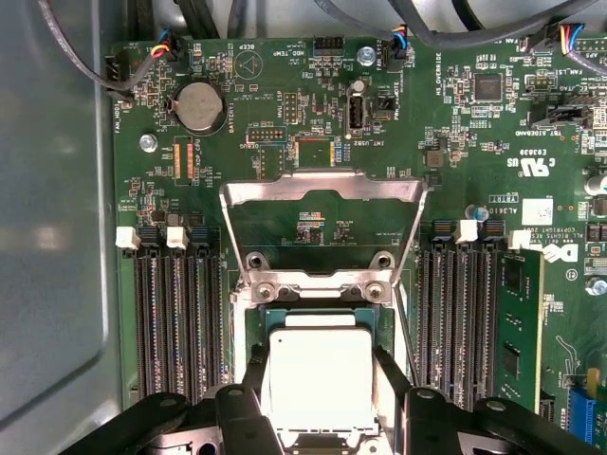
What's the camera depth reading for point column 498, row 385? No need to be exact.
roughly 0.16 metres
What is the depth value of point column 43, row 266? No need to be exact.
roughly 0.12 metres
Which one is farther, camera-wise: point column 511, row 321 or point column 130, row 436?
point column 511, row 321
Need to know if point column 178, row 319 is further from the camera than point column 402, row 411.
yes
